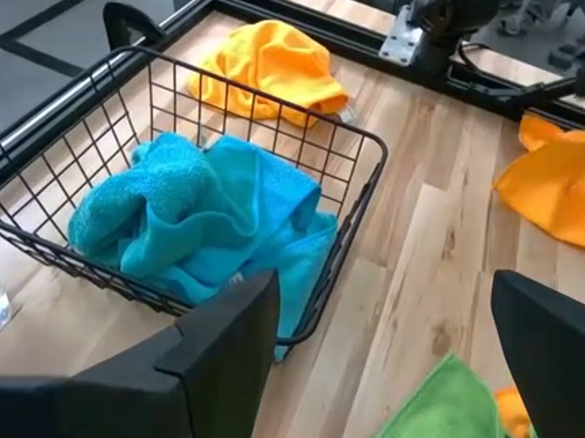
sideways offset the blue towel located at column 201, row 219 vs gripper
(in centimeters) Answer: left 13.0 cm
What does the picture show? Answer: A wooden work surface with a black wire basket and several colorful cloths, seen past the dark fingers of a gripper.
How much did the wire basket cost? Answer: The photo doesn't show what the basket cost, so I can't tell.
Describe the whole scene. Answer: A black wire basket holding blue cloth sits on a light wooden surface, with orange and green cloths lying around it. Dark gripper fingers reach in from the bottom and right edges. Black metal framing and a gray floor are visible toward the top.
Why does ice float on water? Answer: Ice floats because it is less dense than liquid water.
